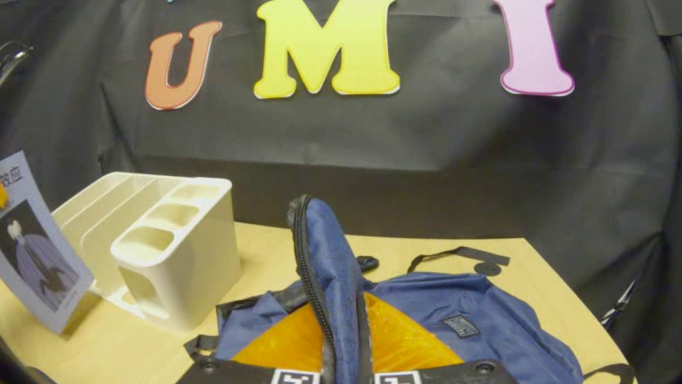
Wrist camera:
<question>The spot at (x=567, y=232) or the spot at (x=205, y=92), which one's closer?</question>
<answer>the spot at (x=567, y=232)</answer>
<question>Work out which of the spot at (x=112, y=124) and the spot at (x=345, y=71) is closer to the camera.</question>
<answer>the spot at (x=345, y=71)</answer>
<question>Give me the depth of the spot at (x=433, y=80). Report lengths in centimetres.</question>
<answer>54.7 cm</answer>
